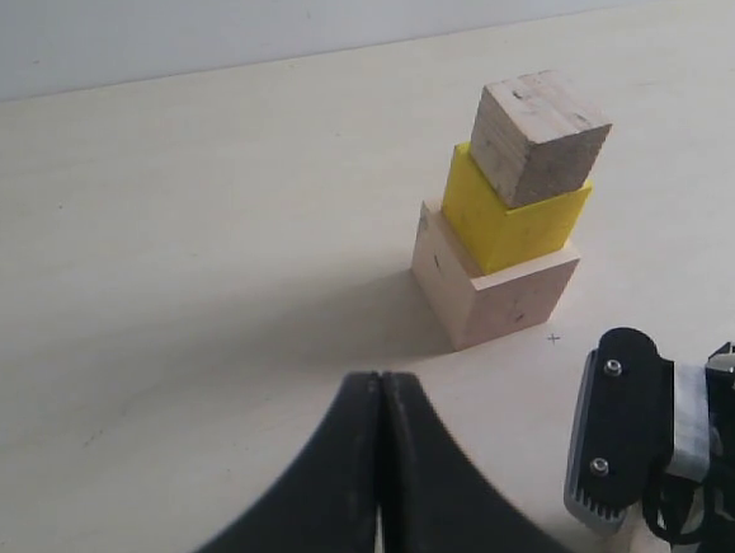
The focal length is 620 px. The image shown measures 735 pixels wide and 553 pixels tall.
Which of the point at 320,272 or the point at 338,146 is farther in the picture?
the point at 338,146

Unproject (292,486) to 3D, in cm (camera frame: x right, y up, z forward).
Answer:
(-0.9, -2.6, 7.9)

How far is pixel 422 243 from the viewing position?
450mm

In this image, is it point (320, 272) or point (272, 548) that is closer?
point (272, 548)

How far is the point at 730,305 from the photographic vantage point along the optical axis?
1.597 feet

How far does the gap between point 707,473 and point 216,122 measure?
485mm

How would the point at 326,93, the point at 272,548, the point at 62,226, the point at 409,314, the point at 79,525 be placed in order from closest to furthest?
the point at 272,548
the point at 79,525
the point at 409,314
the point at 62,226
the point at 326,93

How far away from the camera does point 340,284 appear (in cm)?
47.8

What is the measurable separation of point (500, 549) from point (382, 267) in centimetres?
42.6

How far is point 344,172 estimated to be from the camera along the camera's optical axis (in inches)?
21.63

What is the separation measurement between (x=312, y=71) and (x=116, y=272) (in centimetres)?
29.1

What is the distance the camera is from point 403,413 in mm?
98

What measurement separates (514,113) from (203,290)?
0.265 m

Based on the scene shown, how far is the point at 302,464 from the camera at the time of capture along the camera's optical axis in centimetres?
8.4

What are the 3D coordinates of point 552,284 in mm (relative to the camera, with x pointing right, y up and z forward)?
(125, -5, 419)

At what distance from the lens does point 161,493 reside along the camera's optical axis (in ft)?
1.251

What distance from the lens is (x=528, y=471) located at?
0.401 meters

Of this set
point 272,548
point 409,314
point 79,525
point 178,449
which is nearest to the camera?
point 272,548

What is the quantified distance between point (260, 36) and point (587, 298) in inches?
15.54

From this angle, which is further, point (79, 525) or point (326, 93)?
point (326, 93)

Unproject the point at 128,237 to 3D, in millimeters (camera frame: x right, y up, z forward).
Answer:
(-186, 31, 494)

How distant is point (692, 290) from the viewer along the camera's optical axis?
49.4 cm

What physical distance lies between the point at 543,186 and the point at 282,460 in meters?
0.229
